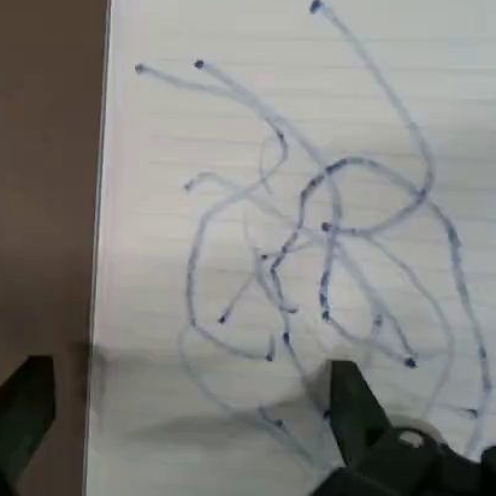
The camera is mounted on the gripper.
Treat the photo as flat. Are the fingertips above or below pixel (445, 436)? In the photo, the fingertips are above pixel (445, 436).
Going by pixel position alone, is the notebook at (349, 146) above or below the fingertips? In the image, the notebook at (349, 146) is above the fingertips.
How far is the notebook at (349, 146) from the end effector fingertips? About 0.087m straight-line.
